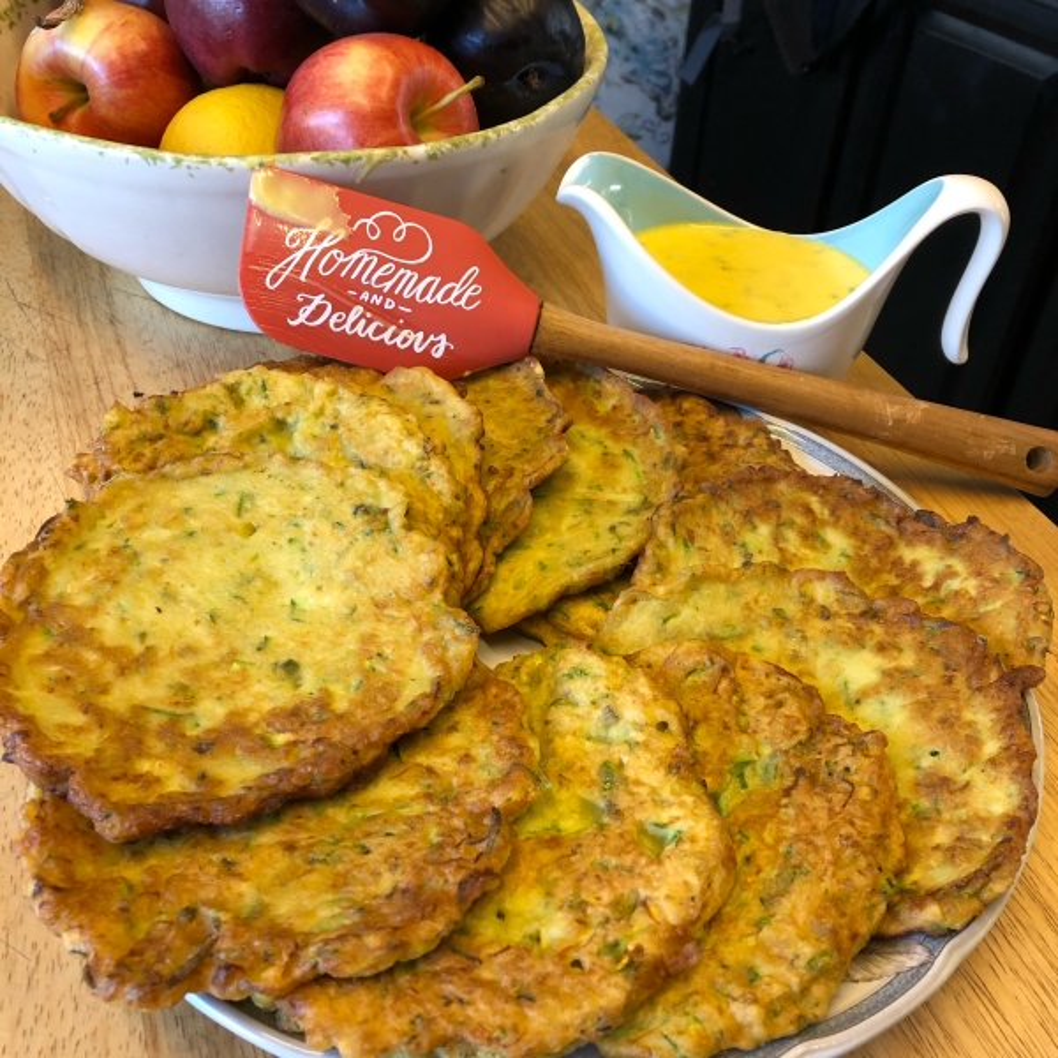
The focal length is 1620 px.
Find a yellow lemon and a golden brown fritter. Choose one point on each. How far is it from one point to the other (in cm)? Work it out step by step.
Yellow lemon: at (226, 122), depth ~ 65.3 cm
Golden brown fritter: at (295, 868), depth ~ 48.9 cm
Offset in the image plane ~ 27.1 cm
Depth offset = 65.3 - 48.9 = 16.4 cm
Straight-line distance = sqrt(offset in the image plane**2 + depth offset**2) = sqrt(27.1**2 + 16.4**2) = 31.7 cm
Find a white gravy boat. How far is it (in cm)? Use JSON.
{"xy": [773, 342], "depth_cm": 65.6}
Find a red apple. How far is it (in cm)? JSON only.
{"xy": [374, 97], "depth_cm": 64.1}
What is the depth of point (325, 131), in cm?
64.4
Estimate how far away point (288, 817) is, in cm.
50.3
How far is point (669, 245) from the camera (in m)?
0.717
